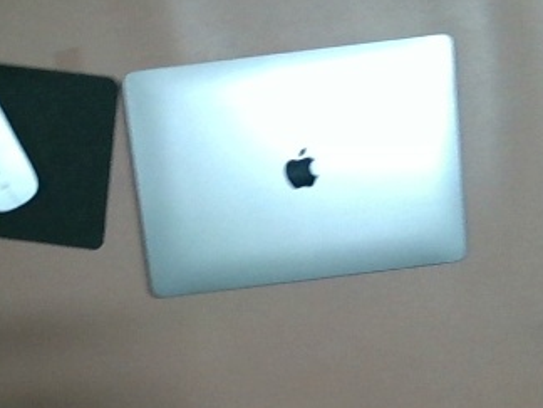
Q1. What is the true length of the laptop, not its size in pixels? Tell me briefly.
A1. In real life, the laptop is about 30.4 cm long.

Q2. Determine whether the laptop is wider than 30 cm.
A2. no

